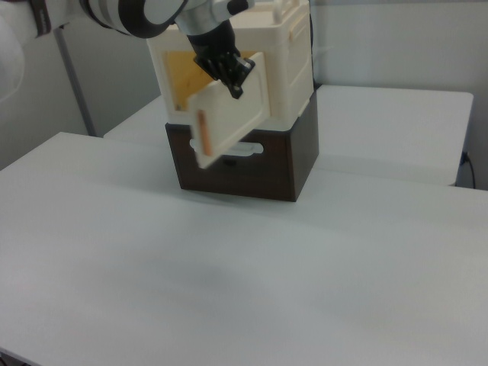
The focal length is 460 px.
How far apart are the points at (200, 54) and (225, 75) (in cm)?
6.9
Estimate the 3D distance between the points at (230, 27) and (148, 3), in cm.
18.8
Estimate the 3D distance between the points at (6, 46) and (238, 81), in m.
0.407
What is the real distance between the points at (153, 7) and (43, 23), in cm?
15.8
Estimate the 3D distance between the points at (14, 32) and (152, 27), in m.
0.172
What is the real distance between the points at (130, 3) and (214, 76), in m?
0.280
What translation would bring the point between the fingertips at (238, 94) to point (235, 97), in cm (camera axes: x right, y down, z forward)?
-0.4, 0.6, -1.1
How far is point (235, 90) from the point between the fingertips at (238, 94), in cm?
2.5
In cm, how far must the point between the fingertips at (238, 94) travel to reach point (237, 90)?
2.7
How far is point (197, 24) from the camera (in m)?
0.706
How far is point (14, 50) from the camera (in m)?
0.518
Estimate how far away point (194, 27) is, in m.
0.712
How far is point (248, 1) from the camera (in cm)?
70.6
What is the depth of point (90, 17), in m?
0.674
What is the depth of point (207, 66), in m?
0.851
